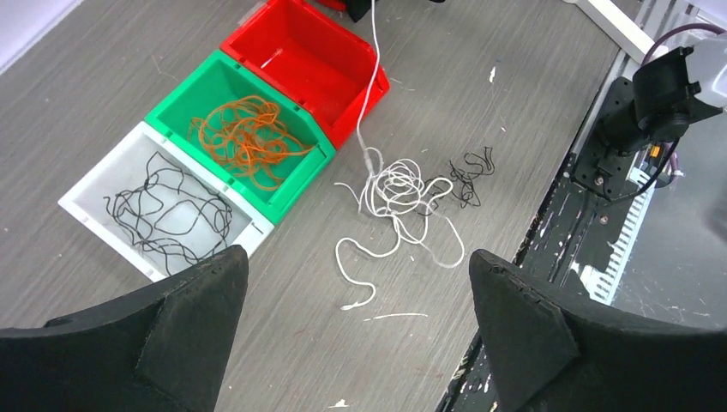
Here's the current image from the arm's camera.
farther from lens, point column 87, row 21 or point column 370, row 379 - Point column 87, row 21
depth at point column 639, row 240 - 50.8cm
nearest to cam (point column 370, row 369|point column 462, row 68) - Point column 370, row 369
